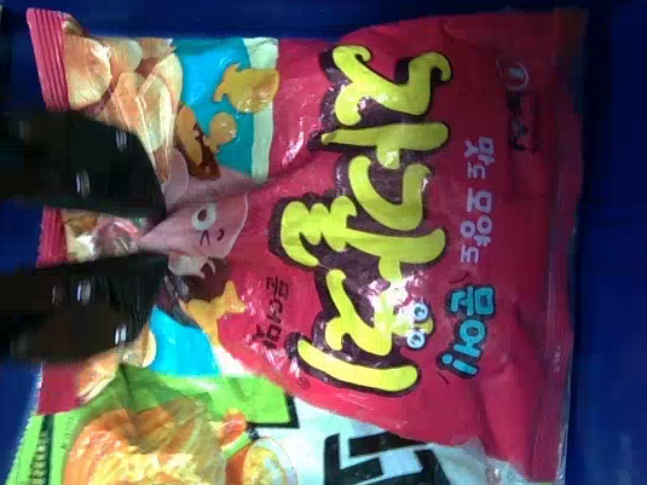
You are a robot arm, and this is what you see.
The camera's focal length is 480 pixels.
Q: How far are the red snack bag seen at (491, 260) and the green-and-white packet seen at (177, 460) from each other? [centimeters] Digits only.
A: 14.7
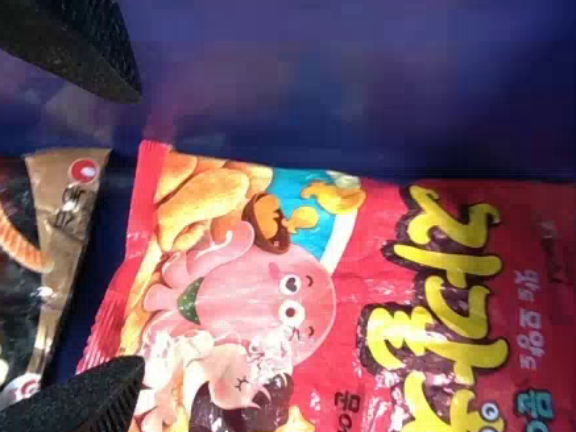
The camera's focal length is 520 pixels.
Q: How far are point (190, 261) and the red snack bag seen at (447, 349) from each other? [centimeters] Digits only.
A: 11.4
